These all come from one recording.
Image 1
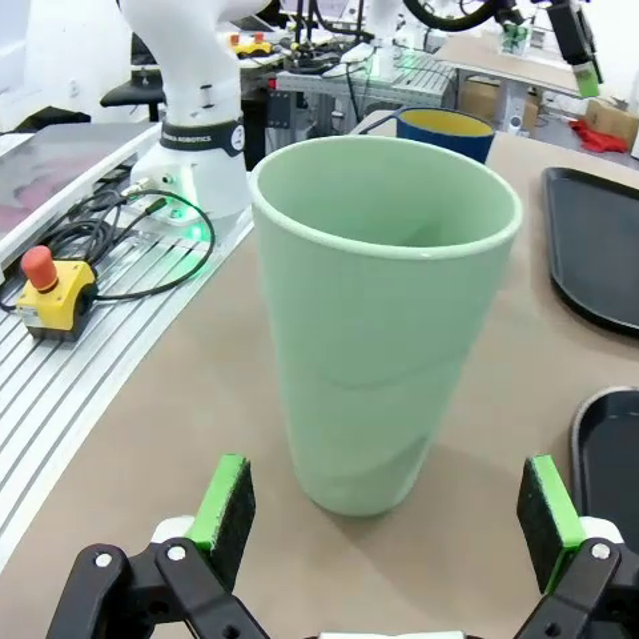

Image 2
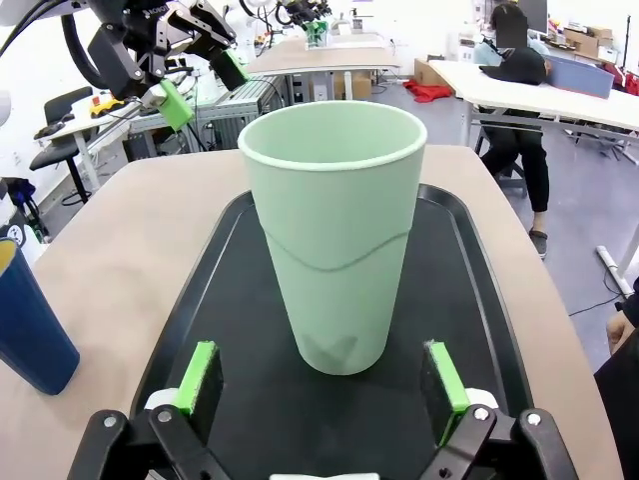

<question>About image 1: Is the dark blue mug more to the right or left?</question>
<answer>Right.</answer>
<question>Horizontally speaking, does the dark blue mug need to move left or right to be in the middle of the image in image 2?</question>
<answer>Right.</answer>
